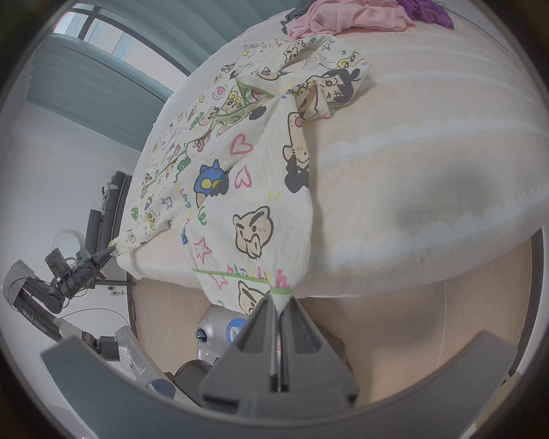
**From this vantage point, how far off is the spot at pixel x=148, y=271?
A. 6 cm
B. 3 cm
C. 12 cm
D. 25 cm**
D

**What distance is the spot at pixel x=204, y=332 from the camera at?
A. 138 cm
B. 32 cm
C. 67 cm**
B

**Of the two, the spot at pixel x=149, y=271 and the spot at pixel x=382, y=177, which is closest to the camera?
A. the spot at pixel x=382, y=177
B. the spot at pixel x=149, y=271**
A

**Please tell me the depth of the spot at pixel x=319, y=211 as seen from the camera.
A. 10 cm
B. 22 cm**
A

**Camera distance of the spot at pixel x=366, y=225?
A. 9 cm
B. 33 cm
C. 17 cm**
A

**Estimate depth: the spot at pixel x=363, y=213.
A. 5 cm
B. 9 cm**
B

